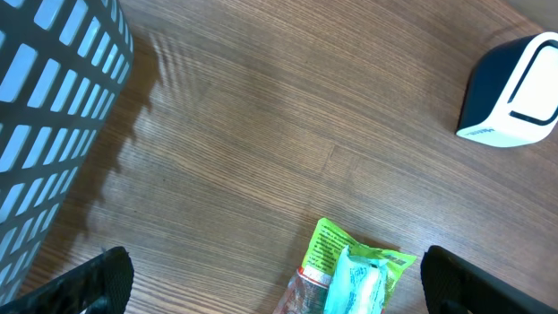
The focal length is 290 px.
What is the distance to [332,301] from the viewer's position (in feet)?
1.037

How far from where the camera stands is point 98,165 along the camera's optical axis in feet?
1.007

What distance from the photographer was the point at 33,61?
14.4 centimetres

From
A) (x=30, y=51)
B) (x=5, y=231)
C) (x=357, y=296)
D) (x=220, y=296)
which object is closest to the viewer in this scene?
(x=30, y=51)

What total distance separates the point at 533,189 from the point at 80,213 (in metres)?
0.593

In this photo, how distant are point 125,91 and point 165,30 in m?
0.078

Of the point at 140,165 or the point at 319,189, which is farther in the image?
the point at 319,189

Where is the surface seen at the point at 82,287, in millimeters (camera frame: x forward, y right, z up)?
(72, -49, -33)

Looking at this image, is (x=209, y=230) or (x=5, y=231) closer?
(x=5, y=231)

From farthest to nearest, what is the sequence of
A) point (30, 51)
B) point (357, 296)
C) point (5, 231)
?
point (357, 296) > point (5, 231) > point (30, 51)

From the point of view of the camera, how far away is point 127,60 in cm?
27.3

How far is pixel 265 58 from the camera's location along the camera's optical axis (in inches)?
13.24

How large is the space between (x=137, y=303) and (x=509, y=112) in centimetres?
46.8

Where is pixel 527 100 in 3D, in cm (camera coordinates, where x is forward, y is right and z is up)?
(32.3, 27.8, 6.3)

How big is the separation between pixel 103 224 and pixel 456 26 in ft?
1.631

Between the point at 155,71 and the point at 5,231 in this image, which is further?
the point at 155,71

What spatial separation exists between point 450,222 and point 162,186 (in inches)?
14.66

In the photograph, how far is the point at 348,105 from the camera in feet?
1.176

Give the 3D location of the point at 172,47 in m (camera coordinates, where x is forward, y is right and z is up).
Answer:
(0.317, -0.116, 0.119)

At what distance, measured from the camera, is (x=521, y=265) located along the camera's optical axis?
1.373 feet

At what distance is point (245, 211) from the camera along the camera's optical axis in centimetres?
33.7

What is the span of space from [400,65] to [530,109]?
0.494ft

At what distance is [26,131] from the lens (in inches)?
6.54
